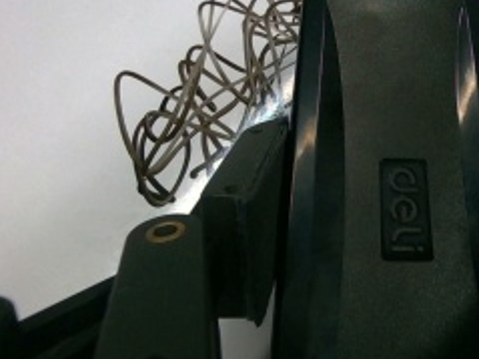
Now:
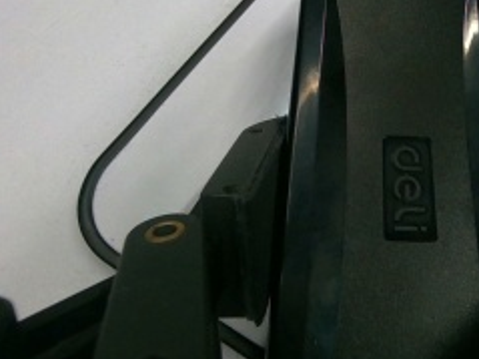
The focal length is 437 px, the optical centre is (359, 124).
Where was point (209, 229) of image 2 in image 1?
on the gripper
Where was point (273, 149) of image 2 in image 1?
on the gripper
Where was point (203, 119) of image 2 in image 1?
out of view
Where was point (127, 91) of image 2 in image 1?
out of view
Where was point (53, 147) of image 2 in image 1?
out of view
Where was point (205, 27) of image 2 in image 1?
out of view
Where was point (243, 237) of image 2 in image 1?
on the gripper
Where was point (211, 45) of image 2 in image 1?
out of view
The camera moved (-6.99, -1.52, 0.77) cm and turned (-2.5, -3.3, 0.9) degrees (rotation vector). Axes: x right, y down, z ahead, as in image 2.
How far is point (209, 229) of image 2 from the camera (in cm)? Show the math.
Match in image 1: it moves with the camera, so can't triangulate
Depth by eye ~ 6.6 cm
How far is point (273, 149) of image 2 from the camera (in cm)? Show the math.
Match in image 1: it moves with the camera, so can't triangulate
Depth by eye ~ 8.1 cm
